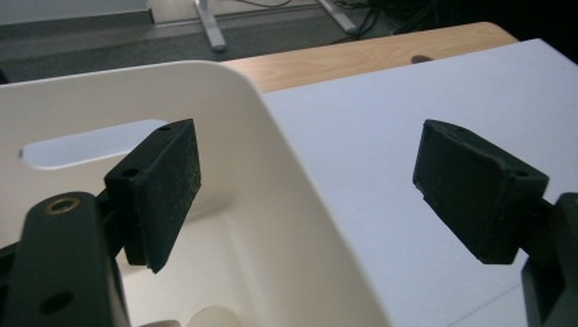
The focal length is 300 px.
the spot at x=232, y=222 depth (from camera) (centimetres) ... 26
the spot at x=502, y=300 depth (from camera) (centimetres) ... 26
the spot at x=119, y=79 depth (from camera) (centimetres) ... 16
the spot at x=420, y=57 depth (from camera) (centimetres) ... 51
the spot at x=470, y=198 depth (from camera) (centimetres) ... 8
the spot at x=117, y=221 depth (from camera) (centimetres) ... 7
